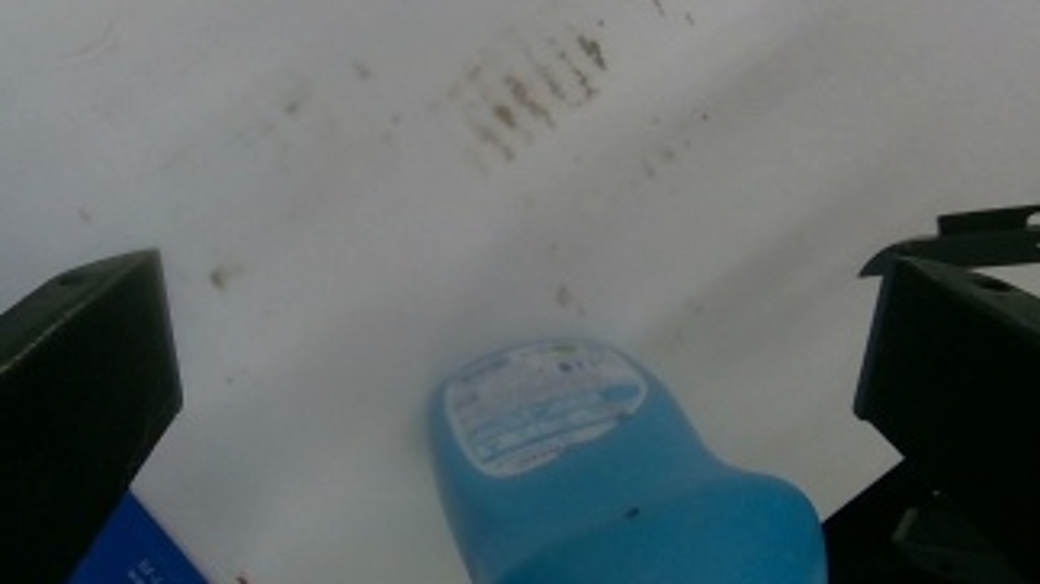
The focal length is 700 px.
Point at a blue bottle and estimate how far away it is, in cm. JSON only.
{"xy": [624, 537], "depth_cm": 14.9}
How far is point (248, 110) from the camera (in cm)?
27.9
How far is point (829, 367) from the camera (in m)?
0.314
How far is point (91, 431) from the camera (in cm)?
7.6
